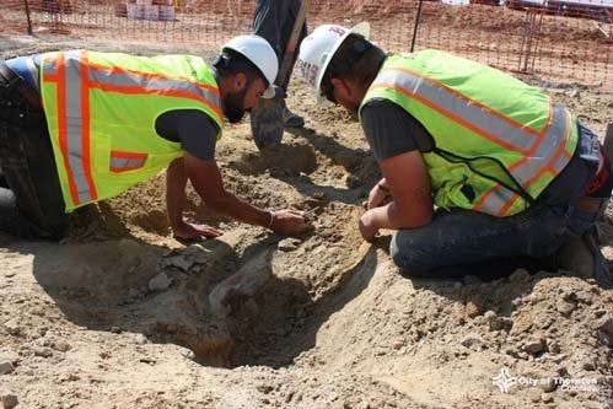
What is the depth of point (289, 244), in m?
4.48
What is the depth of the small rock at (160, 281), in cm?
409.2
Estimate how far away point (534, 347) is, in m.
3.17
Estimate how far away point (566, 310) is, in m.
3.31
